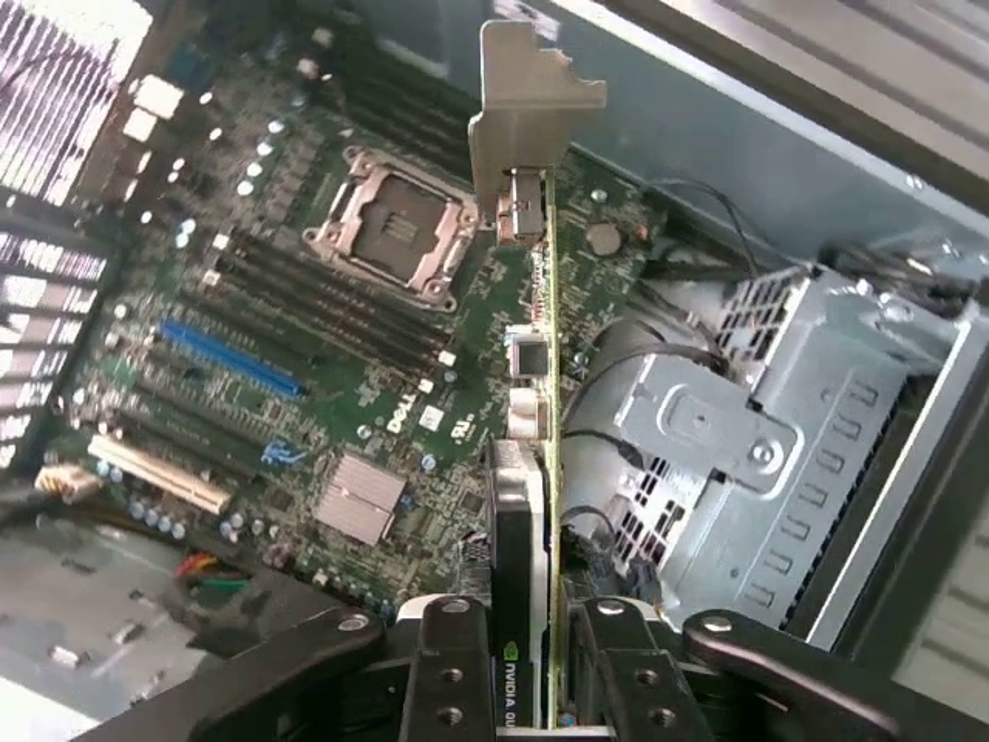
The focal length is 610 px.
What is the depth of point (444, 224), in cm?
36.7
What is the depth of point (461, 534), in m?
0.378
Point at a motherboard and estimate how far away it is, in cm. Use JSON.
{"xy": [286, 398], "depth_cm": 37.2}
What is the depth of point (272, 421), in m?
0.373
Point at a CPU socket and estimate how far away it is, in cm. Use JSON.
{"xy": [399, 228], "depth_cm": 36.8}
